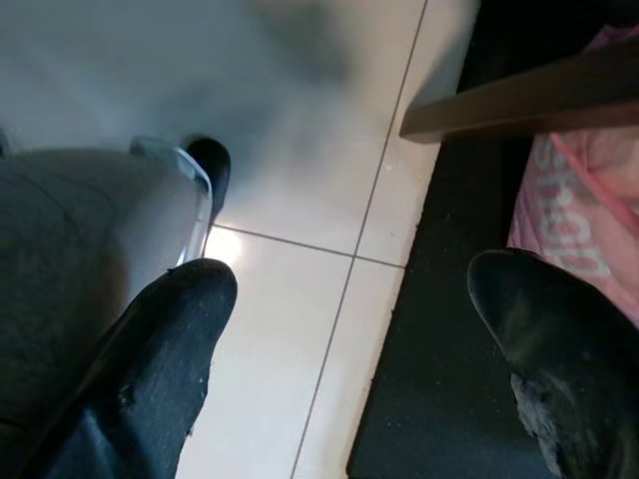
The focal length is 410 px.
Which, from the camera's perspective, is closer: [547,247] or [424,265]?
[547,247]

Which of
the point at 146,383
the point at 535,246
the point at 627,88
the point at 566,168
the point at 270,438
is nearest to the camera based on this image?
the point at 146,383

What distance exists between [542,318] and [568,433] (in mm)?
19

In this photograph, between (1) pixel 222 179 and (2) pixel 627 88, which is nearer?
(2) pixel 627 88

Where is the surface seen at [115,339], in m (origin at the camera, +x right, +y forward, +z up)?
(-0.032, 0.064, -0.017)

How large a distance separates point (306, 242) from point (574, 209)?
1.132ft

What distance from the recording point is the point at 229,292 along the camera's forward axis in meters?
0.099

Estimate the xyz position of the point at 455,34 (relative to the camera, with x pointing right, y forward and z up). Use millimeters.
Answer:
(199, 577, 284)

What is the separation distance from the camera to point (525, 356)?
0.079 meters

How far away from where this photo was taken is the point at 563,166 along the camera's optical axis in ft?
1.449

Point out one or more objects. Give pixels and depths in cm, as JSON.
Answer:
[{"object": "pink bag", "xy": [578, 210], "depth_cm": 43.0}]

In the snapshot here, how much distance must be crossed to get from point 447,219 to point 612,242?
26.9 centimetres

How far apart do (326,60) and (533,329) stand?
1.786 feet

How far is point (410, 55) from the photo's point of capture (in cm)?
57.3

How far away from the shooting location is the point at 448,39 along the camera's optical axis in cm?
57.6

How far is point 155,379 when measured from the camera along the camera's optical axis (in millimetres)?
63

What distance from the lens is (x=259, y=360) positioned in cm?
64.0

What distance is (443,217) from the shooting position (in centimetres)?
64.5
